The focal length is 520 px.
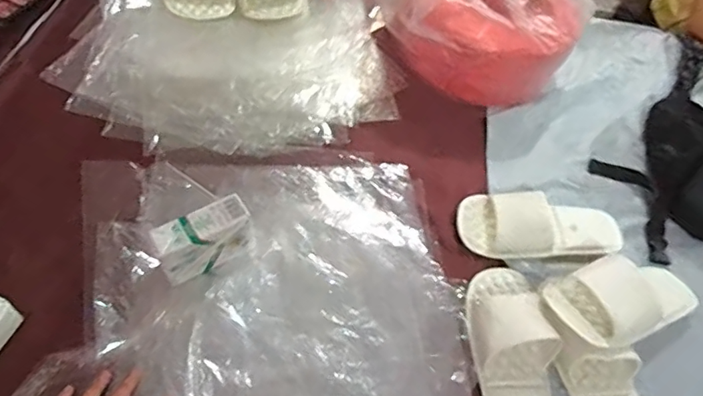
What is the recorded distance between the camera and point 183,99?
70.9 cm

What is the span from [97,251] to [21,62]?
306 millimetres

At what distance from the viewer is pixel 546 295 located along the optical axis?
0.635 meters

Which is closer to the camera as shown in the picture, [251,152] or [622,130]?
[251,152]

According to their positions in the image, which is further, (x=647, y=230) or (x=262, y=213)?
(x=647, y=230)

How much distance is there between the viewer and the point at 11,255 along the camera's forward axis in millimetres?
588

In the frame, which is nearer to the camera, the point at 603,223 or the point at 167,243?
the point at 167,243

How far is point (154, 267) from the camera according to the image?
1.985 ft

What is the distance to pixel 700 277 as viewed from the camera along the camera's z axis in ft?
2.316

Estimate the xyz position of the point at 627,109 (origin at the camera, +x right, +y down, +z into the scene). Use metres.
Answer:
(0.455, -0.146, 0.857)

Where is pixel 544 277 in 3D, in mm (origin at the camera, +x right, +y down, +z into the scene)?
(251, 104, 679)

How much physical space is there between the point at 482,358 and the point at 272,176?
34.6 cm

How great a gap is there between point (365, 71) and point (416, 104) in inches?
3.68

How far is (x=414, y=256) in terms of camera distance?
25.94 inches

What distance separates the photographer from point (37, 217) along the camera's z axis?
60.8 cm

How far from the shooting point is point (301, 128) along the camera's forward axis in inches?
28.72

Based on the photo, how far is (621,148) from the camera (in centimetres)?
81.5

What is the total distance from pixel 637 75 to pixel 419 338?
630mm

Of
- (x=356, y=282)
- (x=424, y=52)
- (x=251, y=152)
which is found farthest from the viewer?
(x=424, y=52)

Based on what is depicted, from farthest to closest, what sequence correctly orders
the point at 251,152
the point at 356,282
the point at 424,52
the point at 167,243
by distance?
the point at 424,52, the point at 251,152, the point at 356,282, the point at 167,243

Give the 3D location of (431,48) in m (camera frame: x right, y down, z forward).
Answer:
(0.122, -0.228, 0.794)

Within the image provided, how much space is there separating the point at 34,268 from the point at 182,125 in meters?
0.251

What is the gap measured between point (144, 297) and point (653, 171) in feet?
2.356
